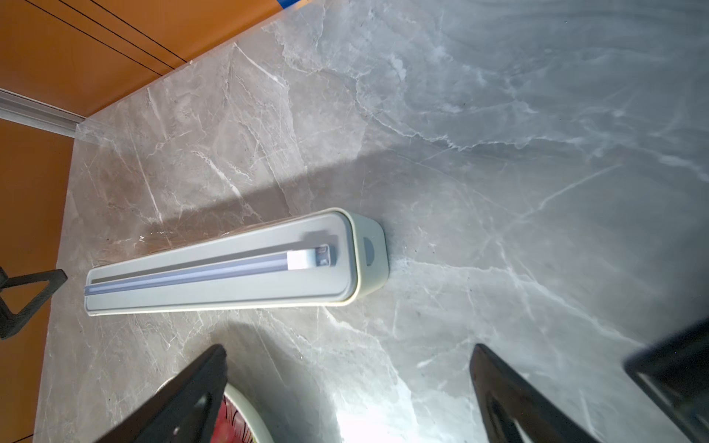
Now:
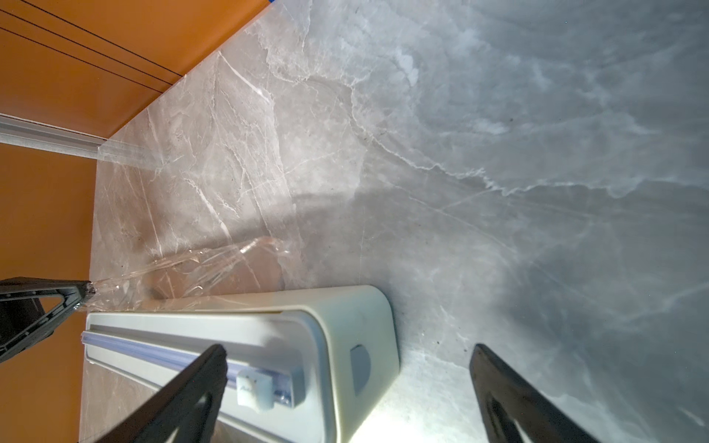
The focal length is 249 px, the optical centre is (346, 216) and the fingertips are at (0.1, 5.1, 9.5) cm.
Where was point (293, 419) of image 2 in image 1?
[326, 279]
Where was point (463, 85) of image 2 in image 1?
[436, 81]
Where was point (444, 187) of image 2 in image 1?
[422, 148]
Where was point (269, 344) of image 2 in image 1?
[306, 237]
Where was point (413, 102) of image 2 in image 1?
[402, 91]
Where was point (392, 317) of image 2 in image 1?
[384, 239]
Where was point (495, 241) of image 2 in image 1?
[453, 180]
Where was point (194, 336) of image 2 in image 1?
[233, 251]
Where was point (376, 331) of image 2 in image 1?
[376, 241]
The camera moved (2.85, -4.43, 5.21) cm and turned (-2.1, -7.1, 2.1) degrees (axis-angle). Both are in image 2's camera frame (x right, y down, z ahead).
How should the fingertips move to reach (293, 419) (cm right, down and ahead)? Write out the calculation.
Match in image 1: (326, 279)
Lens distortion: small
With the camera's turn undone = (326, 279) rotated by (2.1, 7.1, -2.1) degrees = (359, 269)
Disparity in y = 269 - 419 = -150 px
Pixels from centre = 269 - 216 = 53 px
Depth = (focal length * move down - pixels from centre * move ahead) / disparity = (249 * (-4.43) - 53 * 5.21) / (-150) = (-1103.07 - 276.13) / (-150) = -1379.2 / (-150) = 9.2 cm
Right of the camera: about -2.0 cm
Down from the camera: about 7.0 cm
Offset = (right, down, depth) - fingertips = (-2.0, 7.0, 9.2) - (0.1, 5.1, 9.5) = (-2.1, 1.9, -0.3) cm
If I closed now, would that point be between the fingertips? maybe
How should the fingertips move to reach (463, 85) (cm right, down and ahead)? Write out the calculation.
Match in image 1: (436, 81)
Lens distortion: small, but non-square pixels can throw off triangulation
Estimated depth: about 12.6 cm
Right of the camera: about 6.0 cm
Down from the camera: about -6.2 cm
Offset = (right, down, depth) - fingertips = (6.0, -6.2, 12.6) - (0.1, 5.1, 9.5) = (5.9, -11.3, 3.1) cm
If I closed now, would that point be between the fingertips? no
